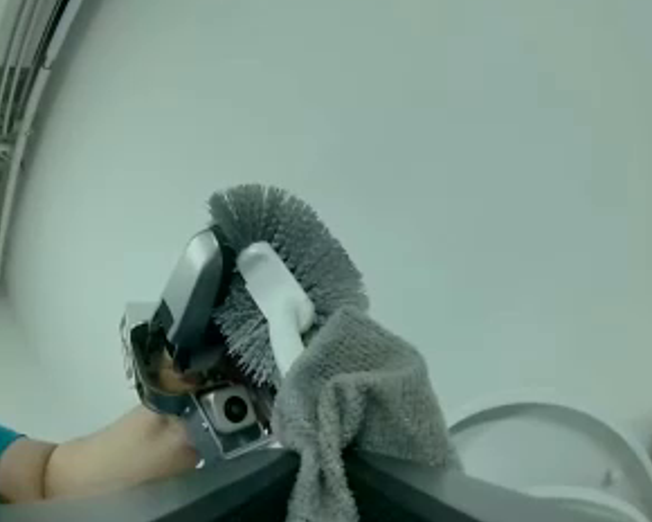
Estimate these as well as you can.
What's the depth to the point at [549, 205]? Around 49.5cm
Find which of the point at [142, 442] and the point at [590, 151] lies farther from the camera. The point at [590, 151]
Find the distance between the point at [590, 151] and the point at [549, 205]. Around 11.0cm
Tell me the distance between the camera and the point at [241, 412]. Around 22.2cm
